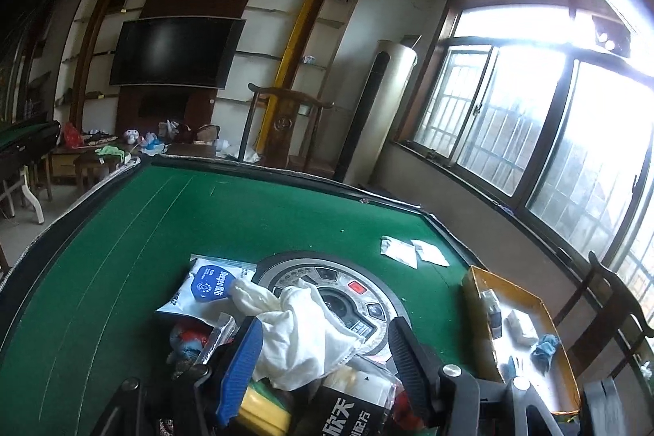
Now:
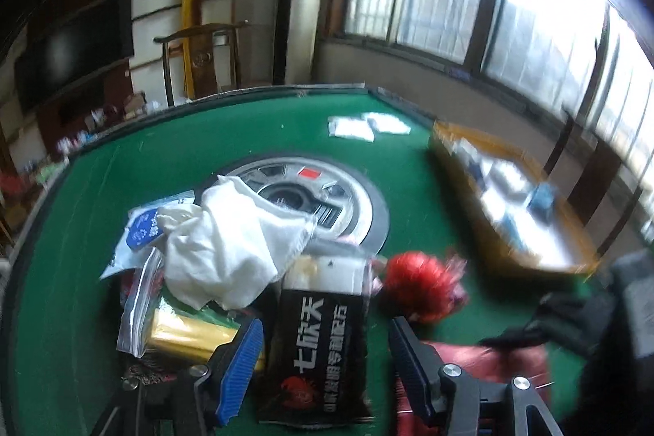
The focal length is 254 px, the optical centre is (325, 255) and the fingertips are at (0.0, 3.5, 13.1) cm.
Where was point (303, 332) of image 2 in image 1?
[330, 423]
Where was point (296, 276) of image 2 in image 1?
[336, 380]
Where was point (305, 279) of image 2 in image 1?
[343, 384]
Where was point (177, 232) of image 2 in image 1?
[263, 318]
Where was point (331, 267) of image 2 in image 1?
[366, 381]
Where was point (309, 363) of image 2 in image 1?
out of view
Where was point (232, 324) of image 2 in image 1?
[273, 398]
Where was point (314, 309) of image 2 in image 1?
[344, 408]
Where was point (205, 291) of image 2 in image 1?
[268, 370]
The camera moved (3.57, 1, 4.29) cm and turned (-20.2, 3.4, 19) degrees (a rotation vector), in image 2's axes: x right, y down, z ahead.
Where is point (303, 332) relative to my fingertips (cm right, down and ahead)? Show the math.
In image 1: (330, 423)
Lens distortion: too large to triangulate
Depth: about 13.6 cm
Right of the camera: about -1.2 cm
Down from the camera: about 4.3 cm
Offset = (right, down, depth) - fingertips = (-1.2, 4.3, 13.6) - (0.0, 3.5, 13.1) = (-1.2, 0.8, 0.5) cm
Between the fingers? yes
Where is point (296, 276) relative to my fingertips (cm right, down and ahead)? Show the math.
In image 1: (336, 380)
Lens distortion: too large to triangulate
Depth: about 15.0 cm
Right of the camera = (x - centre x) * depth / focal length = (296 - 325) * 15.0 / 254 = -1.7 cm
Down from the camera = (y - centre y) * depth / focal length = (276 - 255) * 15.0 / 254 = 1.2 cm
Offset = (right, down, depth) - fingertips = (-1.7, 1.2, 15.0) - (0.0, 3.5, 13.1) = (-1.7, -2.3, 1.9) cm
Between the fingers? no
